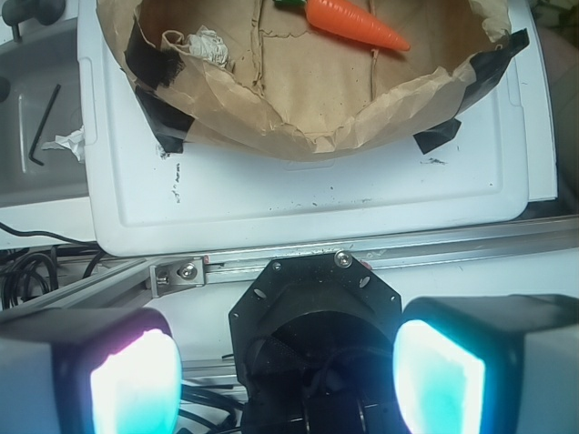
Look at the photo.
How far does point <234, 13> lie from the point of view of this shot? 27.5 cm
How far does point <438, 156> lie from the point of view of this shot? 30.6 cm
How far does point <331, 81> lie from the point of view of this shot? 28.4 cm
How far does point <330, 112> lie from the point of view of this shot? 28.5 cm
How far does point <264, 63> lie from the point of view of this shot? 27.9 cm
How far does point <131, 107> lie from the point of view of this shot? 30.6 cm
